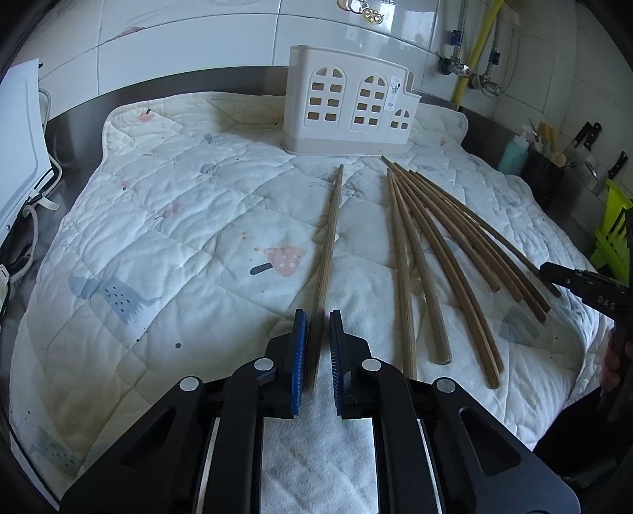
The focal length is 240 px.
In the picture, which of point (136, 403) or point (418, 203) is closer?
point (136, 403)

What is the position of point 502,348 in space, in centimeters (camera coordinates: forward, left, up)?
(12.2, -12.5, -6.4)

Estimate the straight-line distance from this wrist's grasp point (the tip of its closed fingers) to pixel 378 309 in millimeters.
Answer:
36

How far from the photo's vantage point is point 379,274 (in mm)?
158

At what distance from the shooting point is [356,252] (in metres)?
0.17

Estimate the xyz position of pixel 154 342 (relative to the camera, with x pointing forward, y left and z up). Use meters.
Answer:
(0.100, 0.085, -0.045)

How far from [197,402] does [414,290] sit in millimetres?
139

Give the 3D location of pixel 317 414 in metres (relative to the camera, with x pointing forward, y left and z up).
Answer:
(0.091, 0.001, -0.070)

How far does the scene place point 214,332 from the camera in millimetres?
112

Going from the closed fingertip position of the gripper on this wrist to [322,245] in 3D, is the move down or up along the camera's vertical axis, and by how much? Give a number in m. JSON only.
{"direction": "up", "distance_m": 0.042}

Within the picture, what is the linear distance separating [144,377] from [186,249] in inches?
3.58

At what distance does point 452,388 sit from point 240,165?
0.887 ft

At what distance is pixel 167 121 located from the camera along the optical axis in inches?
11.48

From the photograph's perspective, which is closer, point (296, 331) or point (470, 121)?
point (296, 331)

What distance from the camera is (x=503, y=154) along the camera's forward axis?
0.46 meters

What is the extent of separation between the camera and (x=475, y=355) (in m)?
0.12

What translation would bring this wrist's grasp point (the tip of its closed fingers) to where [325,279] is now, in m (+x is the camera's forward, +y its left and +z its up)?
(0.015, -0.004, 0.021)

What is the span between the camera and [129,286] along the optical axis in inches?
4.68

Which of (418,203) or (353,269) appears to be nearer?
(353,269)

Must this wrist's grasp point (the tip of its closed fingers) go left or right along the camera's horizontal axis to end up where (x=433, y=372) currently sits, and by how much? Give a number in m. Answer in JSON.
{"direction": "right", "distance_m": 0.062}

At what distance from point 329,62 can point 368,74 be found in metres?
0.05

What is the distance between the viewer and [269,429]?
8.3 centimetres

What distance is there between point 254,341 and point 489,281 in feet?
0.59

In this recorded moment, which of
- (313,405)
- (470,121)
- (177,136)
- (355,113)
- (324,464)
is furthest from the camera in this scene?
(470,121)

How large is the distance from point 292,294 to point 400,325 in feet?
0.21

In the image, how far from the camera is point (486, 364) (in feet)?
0.37

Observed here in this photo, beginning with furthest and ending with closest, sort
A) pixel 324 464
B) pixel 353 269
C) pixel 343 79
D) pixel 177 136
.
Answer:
pixel 177 136 → pixel 343 79 → pixel 353 269 → pixel 324 464
